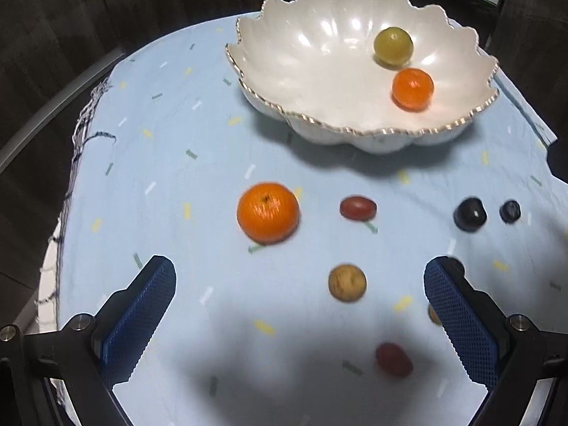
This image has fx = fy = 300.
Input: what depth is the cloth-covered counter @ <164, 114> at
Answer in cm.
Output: 31.8 cm
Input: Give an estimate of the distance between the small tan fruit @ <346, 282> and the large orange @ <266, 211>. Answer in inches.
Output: 2.9 in
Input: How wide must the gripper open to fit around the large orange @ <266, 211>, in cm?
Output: 4.6 cm
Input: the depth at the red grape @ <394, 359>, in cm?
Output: 16.3 cm
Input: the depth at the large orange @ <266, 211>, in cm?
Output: 21.1 cm
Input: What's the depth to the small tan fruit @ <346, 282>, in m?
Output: 0.188 m
